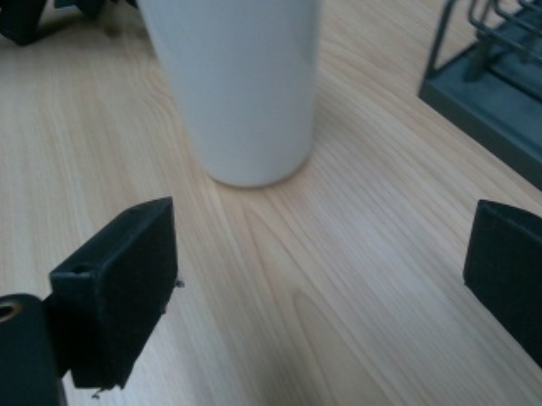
I want to know how far pixel column 132, row 127 is from the camera. (Unit: centimetres) Just the number. -> 22.9
Quick check: how far is pixel column 124, row 63 from pixel column 110, row 303? (Unit: centimetres) Just the number. -> 25.3
Need the closer of pixel column 170, row 48 and pixel column 124, row 63 to the camera. -> pixel column 170, row 48
Can you tell me whether pixel column 412, row 134 or pixel column 27, row 246 is closer to the camera? -> pixel column 27, row 246
Work out which of pixel column 109, row 38 and pixel column 110, row 303 is closer to the camera. -> pixel column 110, row 303
What's the spatial distance between pixel column 27, row 246 and pixel column 170, row 48? (Unit: centimetres) Just the number. -> 12.1
How distant is pixel column 132, row 127 from pixel column 109, row 38? (Unit: centimetres) Just the number. -> 11.8
